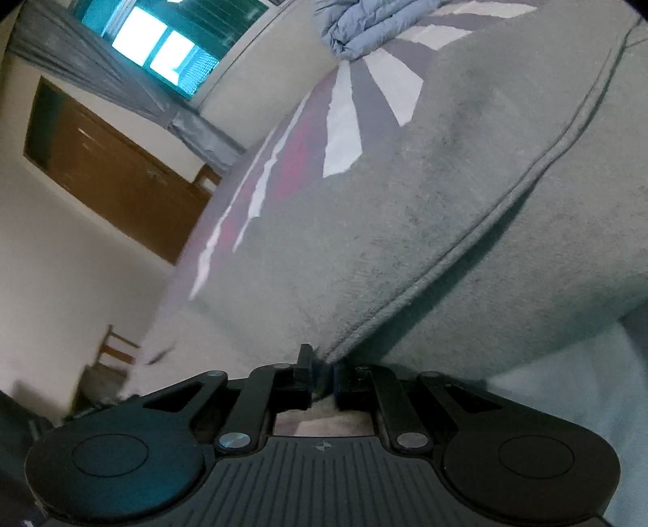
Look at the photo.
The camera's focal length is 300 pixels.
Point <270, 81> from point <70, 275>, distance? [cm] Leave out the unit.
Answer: 191
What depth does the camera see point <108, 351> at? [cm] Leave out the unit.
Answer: 153
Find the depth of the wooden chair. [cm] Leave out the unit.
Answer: 157
